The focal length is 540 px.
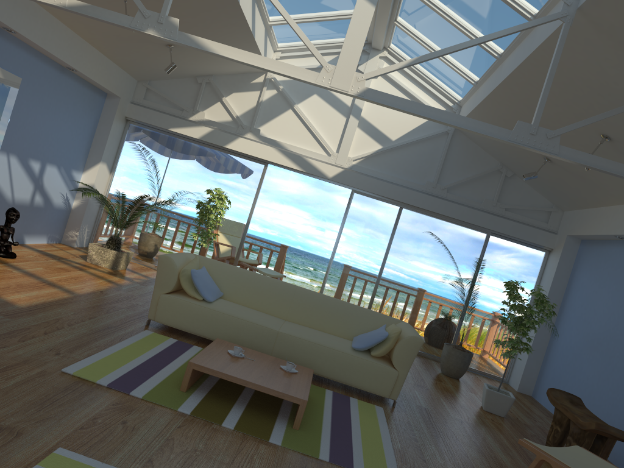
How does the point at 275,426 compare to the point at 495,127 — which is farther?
the point at 495,127

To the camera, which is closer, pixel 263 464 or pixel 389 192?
pixel 263 464

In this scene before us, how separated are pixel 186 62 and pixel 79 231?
9.13ft

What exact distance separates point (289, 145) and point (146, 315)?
11.8ft

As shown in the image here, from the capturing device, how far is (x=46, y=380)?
302 cm

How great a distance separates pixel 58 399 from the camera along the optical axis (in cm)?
284

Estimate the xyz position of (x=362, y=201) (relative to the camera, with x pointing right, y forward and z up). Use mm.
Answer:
(730, 7753, 468)

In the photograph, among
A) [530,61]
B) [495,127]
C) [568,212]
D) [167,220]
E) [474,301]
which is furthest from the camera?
[167,220]

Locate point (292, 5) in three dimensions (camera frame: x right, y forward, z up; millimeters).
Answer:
(-236, 6428, 2722)

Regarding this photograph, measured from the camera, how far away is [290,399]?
11.2 ft

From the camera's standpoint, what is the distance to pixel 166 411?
3107 mm

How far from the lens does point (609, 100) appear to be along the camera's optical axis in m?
4.43

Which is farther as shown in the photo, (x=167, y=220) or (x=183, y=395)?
(x=167, y=220)

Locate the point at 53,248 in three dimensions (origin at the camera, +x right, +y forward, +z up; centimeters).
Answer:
(-337, 703, -19)

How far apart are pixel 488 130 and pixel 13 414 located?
129 inches

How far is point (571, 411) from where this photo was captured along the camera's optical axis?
4.62 m

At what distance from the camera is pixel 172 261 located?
4.75 m

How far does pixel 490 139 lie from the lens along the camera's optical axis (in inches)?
282

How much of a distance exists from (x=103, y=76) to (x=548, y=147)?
5570 millimetres

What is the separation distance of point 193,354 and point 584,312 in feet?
15.7

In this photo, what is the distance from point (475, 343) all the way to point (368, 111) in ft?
12.0

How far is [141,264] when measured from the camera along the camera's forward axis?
7.95m

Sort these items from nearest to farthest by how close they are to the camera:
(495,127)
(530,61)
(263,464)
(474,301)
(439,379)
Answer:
1. (263,464)
2. (495,127)
3. (530,61)
4. (439,379)
5. (474,301)
